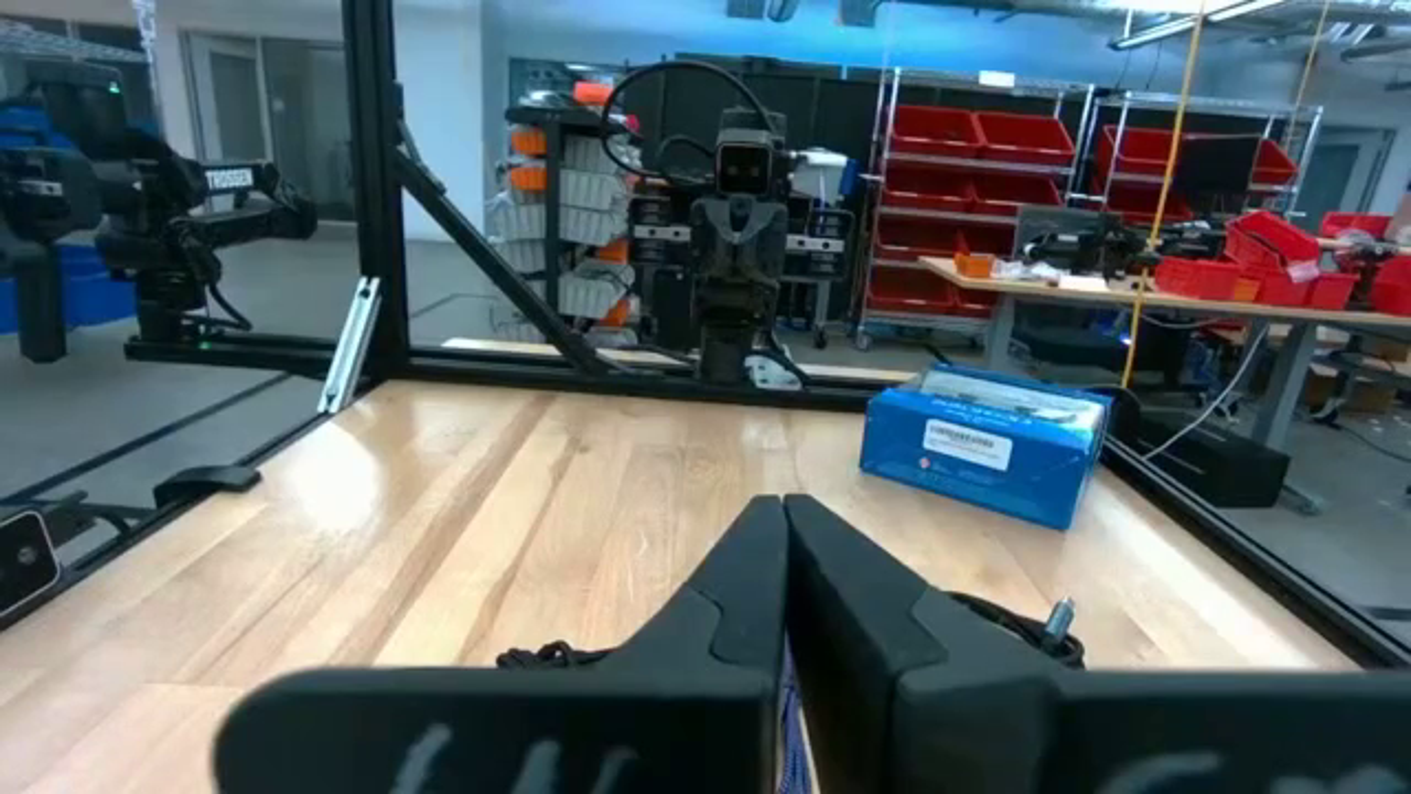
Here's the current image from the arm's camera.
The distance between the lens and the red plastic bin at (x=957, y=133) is 3608 mm.
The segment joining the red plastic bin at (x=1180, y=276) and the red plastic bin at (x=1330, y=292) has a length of 434 mm.
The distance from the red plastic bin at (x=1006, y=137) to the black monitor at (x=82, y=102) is 3807 mm.
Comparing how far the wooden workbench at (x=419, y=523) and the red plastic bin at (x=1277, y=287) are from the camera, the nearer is the wooden workbench.
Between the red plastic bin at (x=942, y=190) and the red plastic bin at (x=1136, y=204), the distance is 1033 mm.
